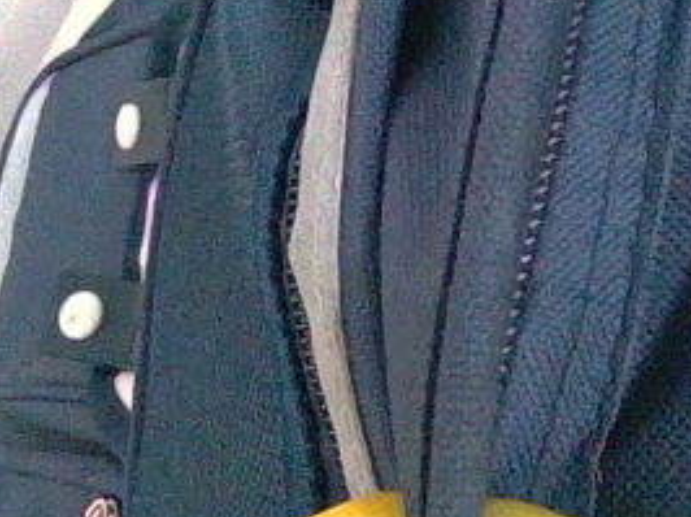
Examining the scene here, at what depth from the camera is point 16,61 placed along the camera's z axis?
49.0 cm

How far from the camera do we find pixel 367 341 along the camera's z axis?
0.10 m

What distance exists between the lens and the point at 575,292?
0.304 ft

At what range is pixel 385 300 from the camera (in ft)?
0.34

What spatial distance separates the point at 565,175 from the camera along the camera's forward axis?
0.300 ft

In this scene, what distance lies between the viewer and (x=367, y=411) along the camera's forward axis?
0.10m

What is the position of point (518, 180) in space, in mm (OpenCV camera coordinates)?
(15, -7, 89)

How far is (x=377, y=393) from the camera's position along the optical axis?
102mm

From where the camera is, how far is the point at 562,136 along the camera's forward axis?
92 millimetres

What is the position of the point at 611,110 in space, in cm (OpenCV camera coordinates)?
(2.5, -1.4, 9.4)

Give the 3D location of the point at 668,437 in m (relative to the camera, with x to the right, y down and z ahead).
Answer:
(0.032, 0.018, 0.102)

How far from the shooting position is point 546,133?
91 millimetres
